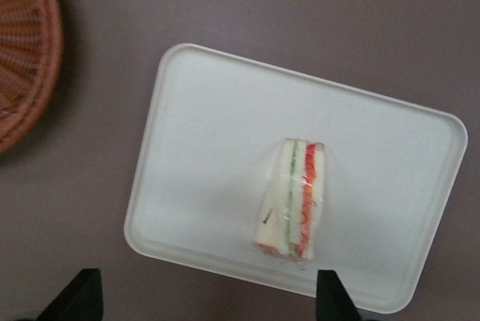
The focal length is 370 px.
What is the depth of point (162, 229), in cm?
46.2
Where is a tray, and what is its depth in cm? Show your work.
Location: (224, 110)
Edge pixels: (143, 142), (438, 221)
Size in pixels = √((438 − 143)² + (221 − 142)²) = 305 px
Real size ≈ 38.2 cm
Distance = focal length × real size ÷ size in pixels = 370 × 38.2 ÷ 305 = 46.3 cm
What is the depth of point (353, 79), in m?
0.432
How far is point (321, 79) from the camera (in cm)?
42.9
